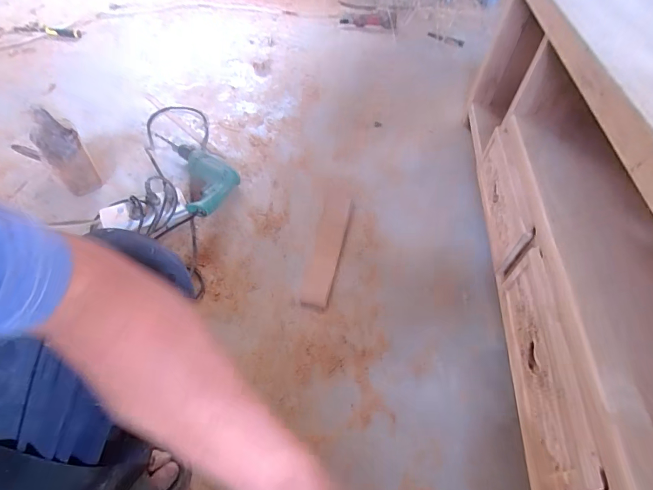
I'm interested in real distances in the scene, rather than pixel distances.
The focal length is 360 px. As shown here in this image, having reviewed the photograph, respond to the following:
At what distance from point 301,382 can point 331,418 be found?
8.3 centimetres

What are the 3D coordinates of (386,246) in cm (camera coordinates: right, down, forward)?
(15.2, 0.4, 91.4)

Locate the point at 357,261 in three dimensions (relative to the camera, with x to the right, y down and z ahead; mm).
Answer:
(74, 40, 875)

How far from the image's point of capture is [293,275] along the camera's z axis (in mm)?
830

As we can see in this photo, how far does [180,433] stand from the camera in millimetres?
254

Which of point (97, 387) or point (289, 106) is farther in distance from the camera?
point (289, 106)

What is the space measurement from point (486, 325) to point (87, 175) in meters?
1.010

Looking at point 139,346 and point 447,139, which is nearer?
point 139,346

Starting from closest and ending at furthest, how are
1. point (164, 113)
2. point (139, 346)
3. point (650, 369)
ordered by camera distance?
1. point (139, 346)
2. point (650, 369)
3. point (164, 113)

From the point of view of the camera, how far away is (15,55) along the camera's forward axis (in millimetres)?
1441

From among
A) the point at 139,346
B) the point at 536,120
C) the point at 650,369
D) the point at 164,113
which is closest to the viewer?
the point at 139,346

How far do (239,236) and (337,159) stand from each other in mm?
432

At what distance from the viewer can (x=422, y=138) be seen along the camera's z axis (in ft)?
4.304

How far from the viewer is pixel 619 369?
17.28 inches

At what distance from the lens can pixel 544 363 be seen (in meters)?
0.545

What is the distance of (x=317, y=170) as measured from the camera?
1.118 metres

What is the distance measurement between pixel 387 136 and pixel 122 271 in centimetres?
115.6

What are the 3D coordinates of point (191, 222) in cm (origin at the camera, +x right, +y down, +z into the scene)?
(-33.5, -5.5, 90.1)

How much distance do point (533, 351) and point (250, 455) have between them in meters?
0.499

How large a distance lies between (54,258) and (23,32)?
6.305ft

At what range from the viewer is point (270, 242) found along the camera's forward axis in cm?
88.6

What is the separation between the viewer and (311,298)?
788mm

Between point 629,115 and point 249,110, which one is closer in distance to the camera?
point 629,115
